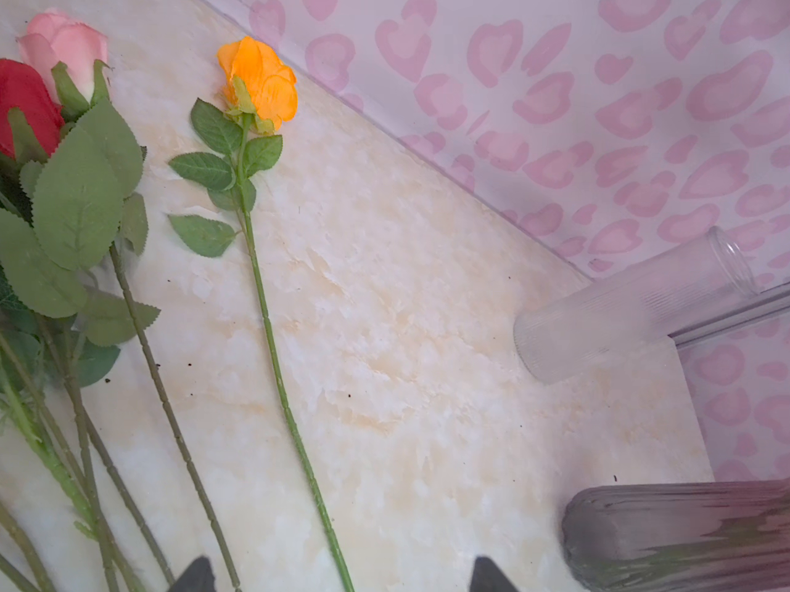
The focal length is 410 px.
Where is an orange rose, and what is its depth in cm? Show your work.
Pixel: (262, 76)
Edges: (232, 105), (280, 60)
Apparent size = √((280 − 232)² + (105 − 60)²) = 66 px
Real size ≈ 5.9 cm
Distance = focal length × real size / apparent size = 410 × 5.9 / 66 = 36.7 cm
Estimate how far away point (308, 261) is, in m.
0.371
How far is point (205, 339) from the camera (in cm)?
29.5
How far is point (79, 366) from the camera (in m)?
0.243
